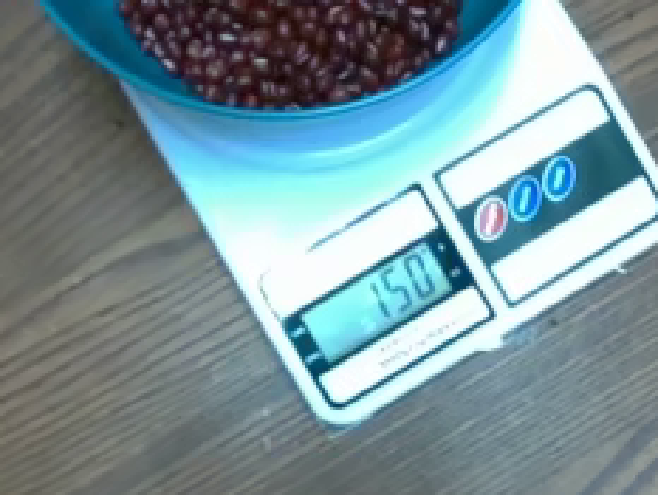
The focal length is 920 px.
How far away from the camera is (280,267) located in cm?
33.2

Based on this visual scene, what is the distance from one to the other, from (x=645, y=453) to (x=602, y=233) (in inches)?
3.31

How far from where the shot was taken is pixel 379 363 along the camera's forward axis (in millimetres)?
328

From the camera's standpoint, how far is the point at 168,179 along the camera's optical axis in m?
0.360

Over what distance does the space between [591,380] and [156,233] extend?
0.174 meters

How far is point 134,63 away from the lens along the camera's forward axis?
11.67 inches

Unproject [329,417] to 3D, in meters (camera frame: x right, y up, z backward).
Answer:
(0.000, -0.061, -0.327)

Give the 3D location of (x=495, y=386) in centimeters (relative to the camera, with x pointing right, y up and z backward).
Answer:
(6.3, -5.2, -34.0)

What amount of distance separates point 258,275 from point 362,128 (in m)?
0.064

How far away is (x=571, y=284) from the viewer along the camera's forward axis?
13.04 inches

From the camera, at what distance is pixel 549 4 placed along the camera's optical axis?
34.2cm

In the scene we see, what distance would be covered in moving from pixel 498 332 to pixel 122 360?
0.141m

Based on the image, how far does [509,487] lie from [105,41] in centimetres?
20.8

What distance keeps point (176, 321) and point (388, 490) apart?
102 mm

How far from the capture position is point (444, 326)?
1.081 feet

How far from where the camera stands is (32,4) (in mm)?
375

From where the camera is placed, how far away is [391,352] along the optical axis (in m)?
0.329

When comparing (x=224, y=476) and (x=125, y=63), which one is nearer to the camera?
(x=125, y=63)

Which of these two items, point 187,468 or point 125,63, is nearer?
point 125,63

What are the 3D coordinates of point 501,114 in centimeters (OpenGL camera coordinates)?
(6.2, 4.7, -33.5)
